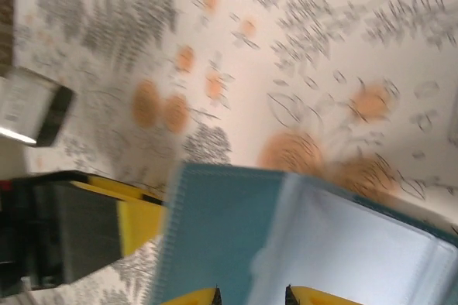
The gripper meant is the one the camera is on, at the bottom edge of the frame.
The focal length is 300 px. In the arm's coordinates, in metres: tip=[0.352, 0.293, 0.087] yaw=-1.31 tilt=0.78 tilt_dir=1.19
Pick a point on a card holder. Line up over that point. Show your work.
Card holder: pixel (231, 212)
Spot straight below the gripper: (344, 253)
Error right in the picture: about -0.036 m
Error up in the picture: about 0.023 m
Picture right, in the arm's axes = (cos(yaw), sin(yaw)) = (cos(-1.31), sin(-1.31)) = (0.258, -0.966)
Picture up, in the arm's axes = (-sin(yaw), cos(yaw)) = (0.966, 0.258)
Move = error right * picture right + error up * picture up = -0.036 * (0.258, -0.966) + 0.023 * (0.966, 0.258) = (0.013, 0.041) m
Target = tip + move = (0.352, 0.293) + (0.013, 0.041) = (0.365, 0.334) m
Length of the move = sqrt(0.013^2 + 0.041^2) = 0.043 m
Lined up before moving (within 0.02 m)? 0.043 >= 0.02, so no
